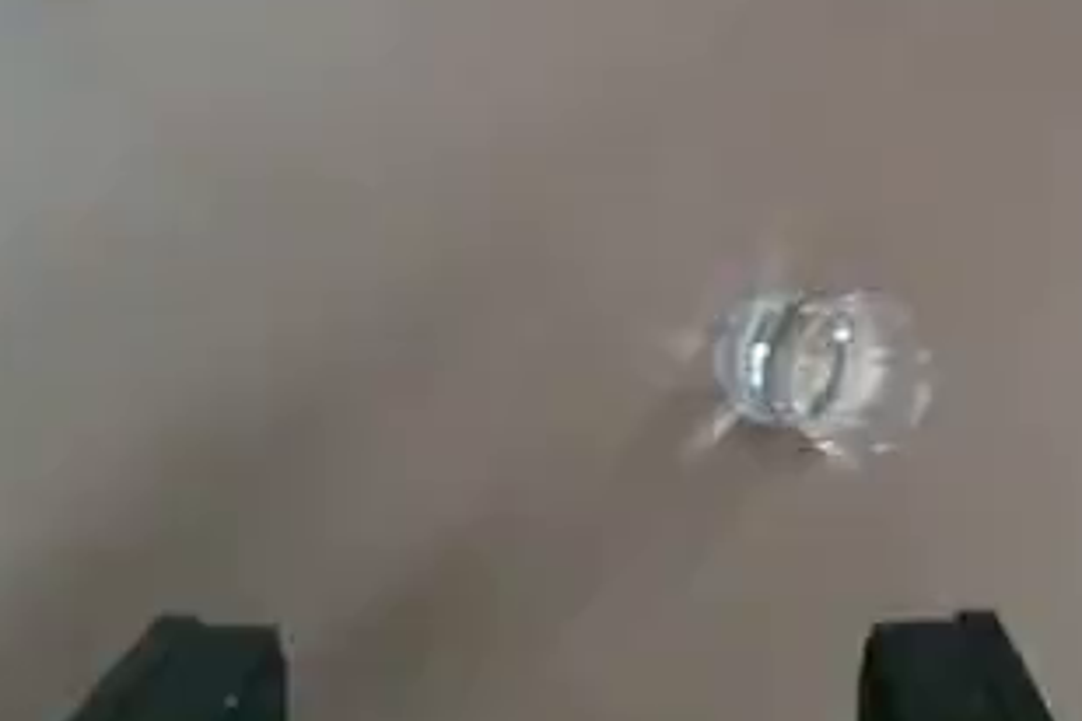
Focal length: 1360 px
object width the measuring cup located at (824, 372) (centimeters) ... 5.7
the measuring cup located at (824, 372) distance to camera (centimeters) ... 45.2
